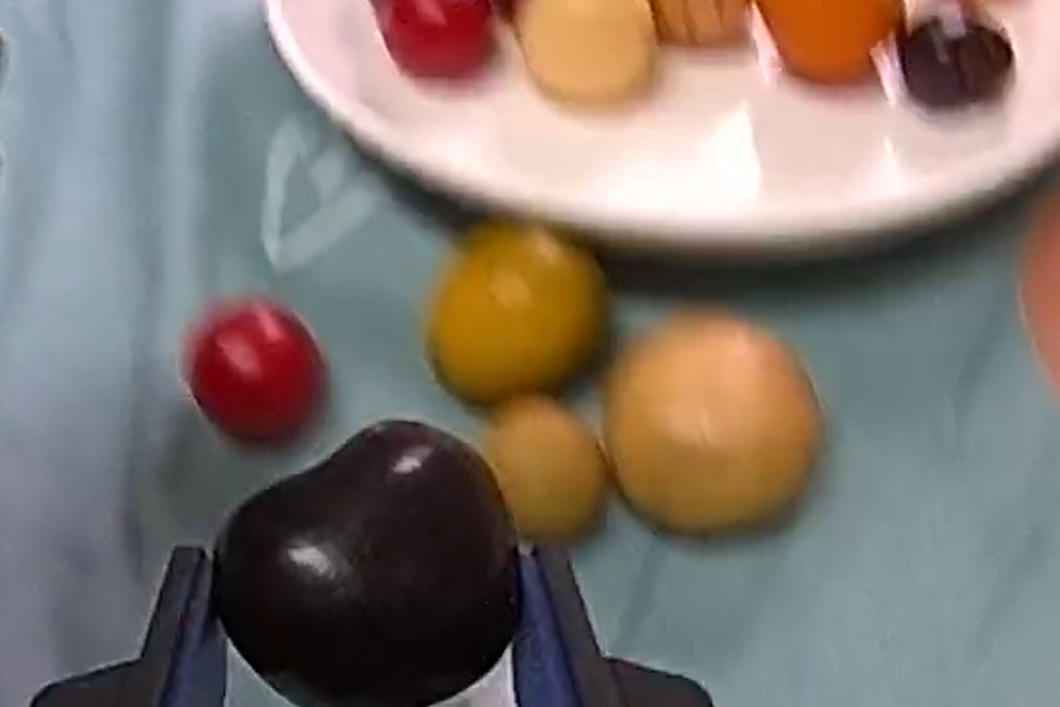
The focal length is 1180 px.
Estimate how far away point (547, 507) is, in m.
0.234
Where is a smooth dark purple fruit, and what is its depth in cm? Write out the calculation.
Location: (369, 597)
Edge pixels: (244, 660), (506, 506)
Span in the image = √((506 − 244)² + (660 − 506)²) = 304 px
Physical span ≈ 3.1 cm
Distance from the camera = focal length × physical span ÷ span in the image = 1180 × 3.1 ÷ 304 = 12.0 cm
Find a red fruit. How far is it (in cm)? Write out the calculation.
Location: (254, 367)
Edge pixels: (201, 316), (312, 427)
Span in the image = √((312 − 201)² + (427 − 316)²) = 157 px
Physical span ≈ 3.6 cm
Distance from the camera = focal length × physical span ÷ span in the image = 1180 × 3.6 ÷ 157 = 27.1 cm
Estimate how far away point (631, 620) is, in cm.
23.0
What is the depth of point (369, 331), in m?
0.288
